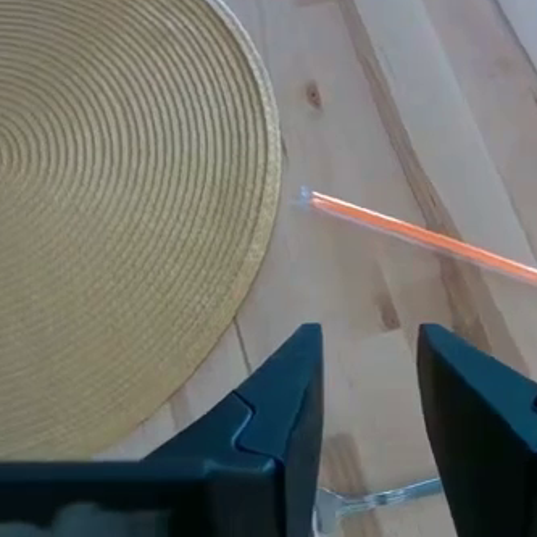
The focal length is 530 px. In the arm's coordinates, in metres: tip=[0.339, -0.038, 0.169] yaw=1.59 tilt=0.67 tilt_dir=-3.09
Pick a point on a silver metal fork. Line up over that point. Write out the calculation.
Silver metal fork: pixel (378, 495)
Spot straight below the gripper: (360, 401)
Error right in the image: about 0.008 m
Error up in the image: about -0.046 m
Image right, in the arm's axes = (cos(yaw), sin(yaw)) = (cos(1.59), sin(1.59)) = (-0.019, 1.000)
Image up, in the arm's axes = (-sin(yaw), cos(yaw)) = (-1.000, -0.019)
Move = error right * image right + error up * image up = 0.008 * (-0.019, 1.000) + (-0.046) * (-1.000, -0.019) = (0.046, 0.009) m
Target = tip + move = (0.339, -0.038) + (0.046, 0.009) = (0.385, -0.029) m
Distance to move = sqrt(0.046^2 + 0.009^2) = 0.047 m
Already lined up (within 0.02 m)? 0.047 >= 0.02, so no
